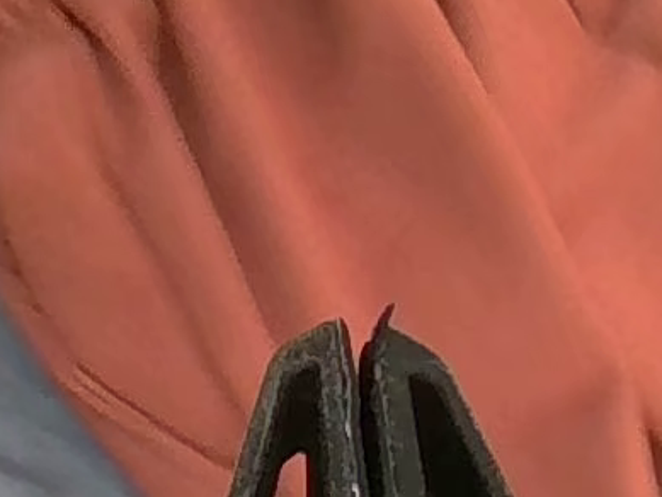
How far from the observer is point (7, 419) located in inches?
9.92

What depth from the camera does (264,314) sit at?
270 millimetres

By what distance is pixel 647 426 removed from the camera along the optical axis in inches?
12.29

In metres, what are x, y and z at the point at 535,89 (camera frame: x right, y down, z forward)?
(0.056, -0.043, 0.319)

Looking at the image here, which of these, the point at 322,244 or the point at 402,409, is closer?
the point at 402,409

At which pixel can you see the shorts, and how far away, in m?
(613, 199), 0.329 m

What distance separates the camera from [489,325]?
0.938ft

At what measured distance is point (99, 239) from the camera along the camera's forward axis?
0.867 feet

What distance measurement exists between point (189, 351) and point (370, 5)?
9.8 centimetres

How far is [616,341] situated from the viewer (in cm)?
31.2

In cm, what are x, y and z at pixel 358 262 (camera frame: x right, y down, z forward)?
(0.6, 0.4, 28.4)

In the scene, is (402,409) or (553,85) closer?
(402,409)

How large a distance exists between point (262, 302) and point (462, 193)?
0.060m

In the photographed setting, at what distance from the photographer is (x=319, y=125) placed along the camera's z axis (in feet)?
0.942

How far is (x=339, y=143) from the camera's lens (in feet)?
0.943

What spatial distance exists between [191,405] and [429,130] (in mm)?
93

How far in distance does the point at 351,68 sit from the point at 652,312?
112mm
